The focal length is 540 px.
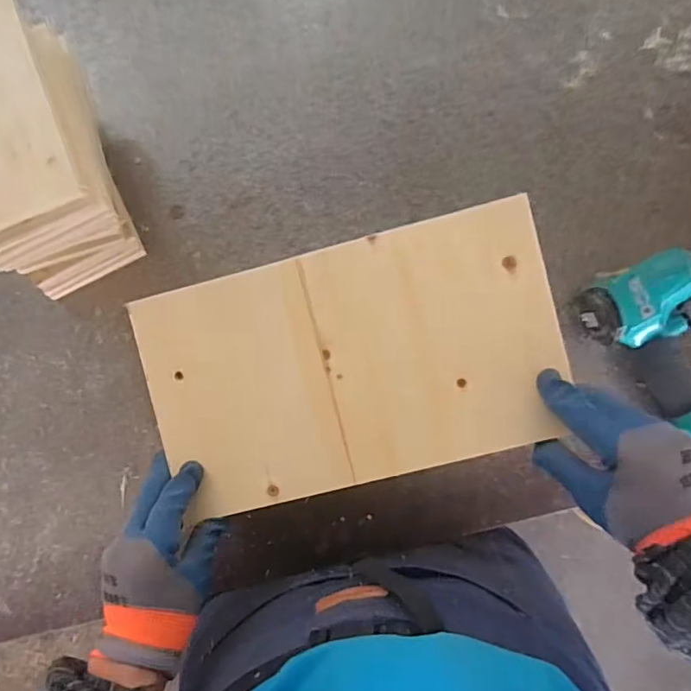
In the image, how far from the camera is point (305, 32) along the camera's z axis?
2.127ft

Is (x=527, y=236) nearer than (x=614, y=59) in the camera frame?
Yes

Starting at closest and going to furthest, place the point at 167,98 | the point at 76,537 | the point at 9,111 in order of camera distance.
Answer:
the point at 9,111
the point at 76,537
the point at 167,98

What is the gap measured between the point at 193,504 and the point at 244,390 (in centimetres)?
11.0

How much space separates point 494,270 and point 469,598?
27.4 cm

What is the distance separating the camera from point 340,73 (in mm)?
645

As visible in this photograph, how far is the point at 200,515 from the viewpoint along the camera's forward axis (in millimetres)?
444

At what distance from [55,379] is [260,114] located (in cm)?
36.7

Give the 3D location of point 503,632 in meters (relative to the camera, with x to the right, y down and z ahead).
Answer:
(0.120, 0.226, 0.413)

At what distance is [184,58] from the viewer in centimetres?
63.9

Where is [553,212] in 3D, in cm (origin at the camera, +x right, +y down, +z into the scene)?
(20.8, -12.9, 63.4)

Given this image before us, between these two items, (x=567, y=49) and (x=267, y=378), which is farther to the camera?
(x=567, y=49)

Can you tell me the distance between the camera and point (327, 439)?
0.47 m

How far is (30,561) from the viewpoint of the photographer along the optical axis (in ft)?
1.79

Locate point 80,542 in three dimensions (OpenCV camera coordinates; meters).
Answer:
(-0.305, 0.227, 0.562)

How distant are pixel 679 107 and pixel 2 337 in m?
0.76

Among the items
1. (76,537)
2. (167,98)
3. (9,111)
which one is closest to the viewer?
(9,111)

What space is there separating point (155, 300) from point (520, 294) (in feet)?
1.00

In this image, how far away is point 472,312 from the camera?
0.48 metres

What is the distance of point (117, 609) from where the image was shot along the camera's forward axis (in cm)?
38.3

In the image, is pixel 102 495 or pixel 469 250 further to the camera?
pixel 102 495

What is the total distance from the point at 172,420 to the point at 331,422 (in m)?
0.14

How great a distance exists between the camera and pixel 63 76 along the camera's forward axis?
48.9cm
